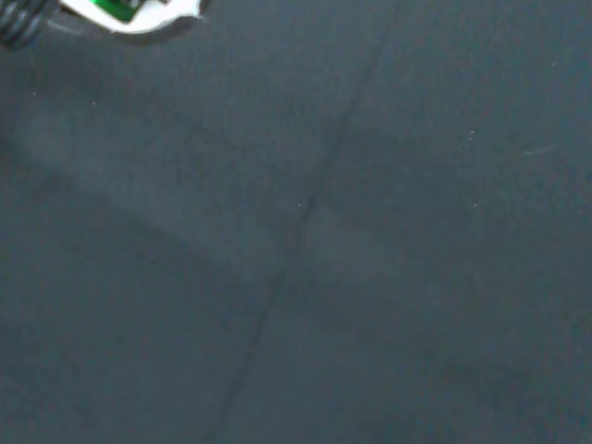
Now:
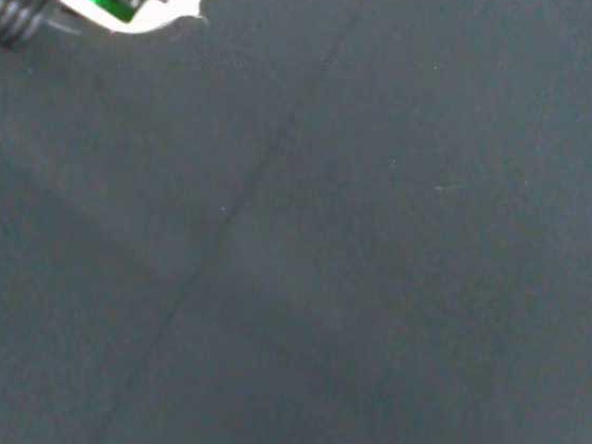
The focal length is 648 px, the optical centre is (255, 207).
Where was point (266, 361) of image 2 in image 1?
[369, 354]
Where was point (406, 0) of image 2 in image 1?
out of view
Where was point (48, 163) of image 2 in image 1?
[121, 185]
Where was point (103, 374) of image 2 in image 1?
[204, 383]
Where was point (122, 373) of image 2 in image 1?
[223, 380]
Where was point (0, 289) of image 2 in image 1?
[93, 311]
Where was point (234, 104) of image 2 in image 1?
[293, 102]
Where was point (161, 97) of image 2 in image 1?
[219, 107]
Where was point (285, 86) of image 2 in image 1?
[343, 76]
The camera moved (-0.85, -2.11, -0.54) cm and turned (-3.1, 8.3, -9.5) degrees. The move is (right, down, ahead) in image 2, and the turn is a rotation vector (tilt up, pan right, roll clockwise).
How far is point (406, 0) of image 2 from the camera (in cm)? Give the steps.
Same point in image 1: out of view, so can't triangulate
Depth ~ 46.7 cm
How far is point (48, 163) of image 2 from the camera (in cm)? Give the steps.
Same point in image 1: (121, 185)
Lens distortion: small
With the camera's turn undone = (121, 185) rotated by (3.1, -8.3, 9.5) degrees = (28, 117)
Disparity in y = 117 - 163 = -46 px
Pixels from centre = 117 - 207 = -90 px
Depth = (focal length * move down - pixels from centre * move ahead) / disparity = (648 * (-2.11) - (-90) * (-0.54)) / (-46) = (-1367.28 - 48.6) / (-46) = -1415.88 / (-46) = 30.8 cm
